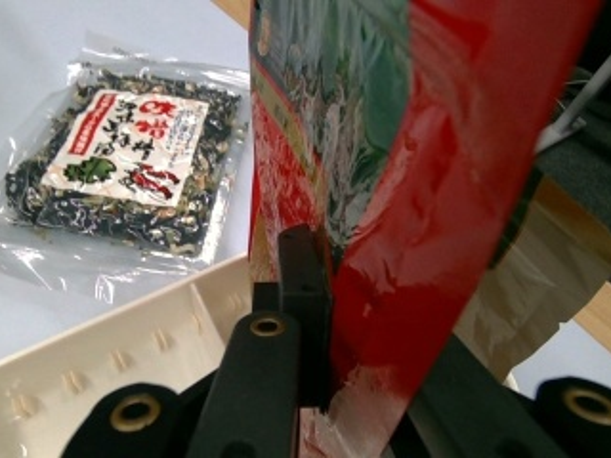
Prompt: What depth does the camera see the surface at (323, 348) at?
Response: 8.1 cm

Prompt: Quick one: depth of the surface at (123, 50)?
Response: 40.7 cm

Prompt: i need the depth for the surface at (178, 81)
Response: 37.3 cm

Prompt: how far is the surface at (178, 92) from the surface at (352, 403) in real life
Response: 35.2 cm

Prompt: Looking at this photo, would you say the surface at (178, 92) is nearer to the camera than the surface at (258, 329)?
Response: No

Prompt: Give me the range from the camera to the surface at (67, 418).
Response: 21.4 cm

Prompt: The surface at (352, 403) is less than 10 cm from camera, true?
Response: Yes

